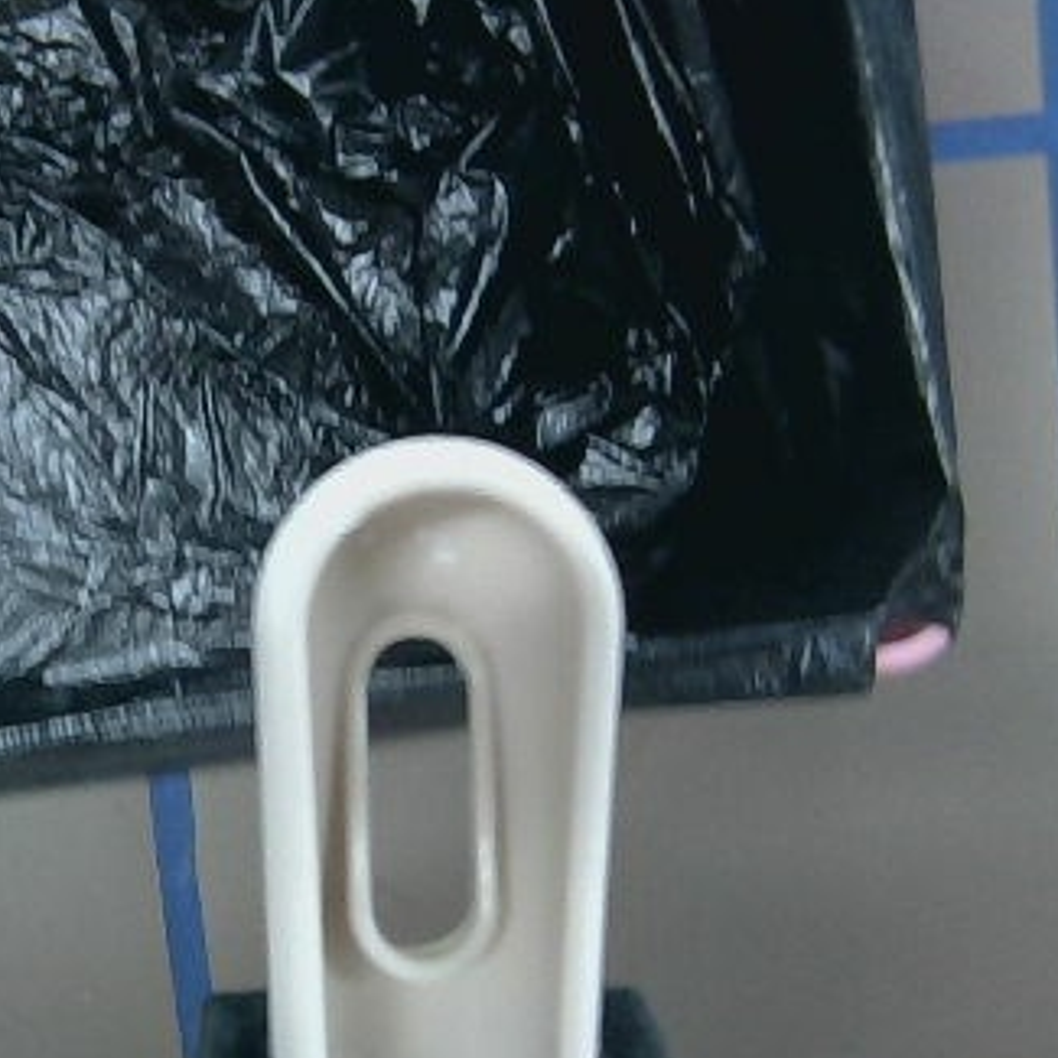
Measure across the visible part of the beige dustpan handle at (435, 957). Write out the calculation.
True span ~ 3.1 cm
Edges: (271, 957), (600, 957)
Span in pixels = 600 - 271 = 329 px
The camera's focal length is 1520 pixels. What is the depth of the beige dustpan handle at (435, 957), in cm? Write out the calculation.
Distance = focal length * true span / span in pixels = 1520 * 3.1 / 329 = 14.3 cm
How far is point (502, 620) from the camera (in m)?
0.14
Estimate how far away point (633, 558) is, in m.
0.36
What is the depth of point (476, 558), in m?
0.14
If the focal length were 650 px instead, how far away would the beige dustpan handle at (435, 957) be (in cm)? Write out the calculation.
Distance = focal length * true span / span in pixels = 650 * 3.1 / 329 = 6.1 cm
